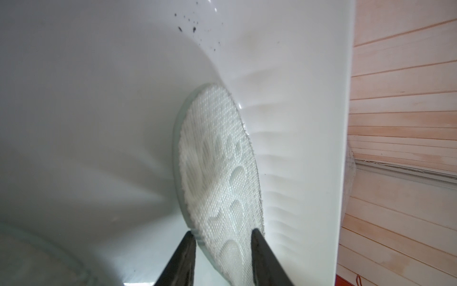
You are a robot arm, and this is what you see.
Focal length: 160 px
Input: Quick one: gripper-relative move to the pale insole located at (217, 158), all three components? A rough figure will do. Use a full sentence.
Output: In the tool frame, the pale insole located at (217, 158) is offset from the fingertips by 5 millimeters left, 30 millimeters up and 34 millimeters forward.
